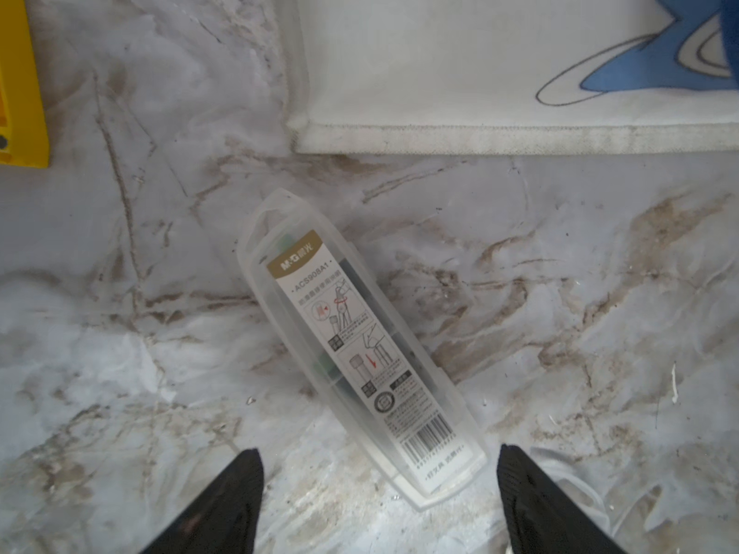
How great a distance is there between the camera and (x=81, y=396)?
14.2 cm

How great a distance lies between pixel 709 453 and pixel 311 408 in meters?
0.20

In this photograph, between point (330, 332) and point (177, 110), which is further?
point (177, 110)

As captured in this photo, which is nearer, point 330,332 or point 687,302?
point 330,332

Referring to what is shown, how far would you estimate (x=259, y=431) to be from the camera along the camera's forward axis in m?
0.14

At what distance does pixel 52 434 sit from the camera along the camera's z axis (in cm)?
14.1

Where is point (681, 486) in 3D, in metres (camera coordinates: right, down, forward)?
(0.155, 0.097, 0.144)

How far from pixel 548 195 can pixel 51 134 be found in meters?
0.23

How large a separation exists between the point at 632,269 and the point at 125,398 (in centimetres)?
24.6

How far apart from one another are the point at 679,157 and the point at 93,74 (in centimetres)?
28.4

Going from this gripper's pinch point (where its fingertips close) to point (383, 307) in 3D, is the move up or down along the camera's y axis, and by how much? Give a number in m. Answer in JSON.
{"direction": "up", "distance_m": 0.040}

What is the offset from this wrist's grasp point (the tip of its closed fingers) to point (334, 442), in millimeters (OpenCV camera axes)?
(-20, 18, 50)

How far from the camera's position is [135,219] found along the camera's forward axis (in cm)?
14.7

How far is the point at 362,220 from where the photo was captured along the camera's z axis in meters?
0.15

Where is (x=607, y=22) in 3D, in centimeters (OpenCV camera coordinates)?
(6.9, -6.8, 8.9)

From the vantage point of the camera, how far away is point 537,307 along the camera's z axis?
148 millimetres

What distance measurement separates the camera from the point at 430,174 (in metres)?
0.15

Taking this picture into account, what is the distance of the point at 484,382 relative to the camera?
0.15 m

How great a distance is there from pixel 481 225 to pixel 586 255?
0.05 metres

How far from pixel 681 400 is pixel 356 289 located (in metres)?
0.17

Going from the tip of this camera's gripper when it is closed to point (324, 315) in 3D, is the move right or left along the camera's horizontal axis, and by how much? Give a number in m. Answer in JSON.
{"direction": "left", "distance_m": 0.023}

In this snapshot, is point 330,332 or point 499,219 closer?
point 330,332

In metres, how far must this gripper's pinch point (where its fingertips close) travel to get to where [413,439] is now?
0.04

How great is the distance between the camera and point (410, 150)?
0.15m

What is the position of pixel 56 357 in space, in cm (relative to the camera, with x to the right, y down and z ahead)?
(-13.8, 3.3, 14.3)
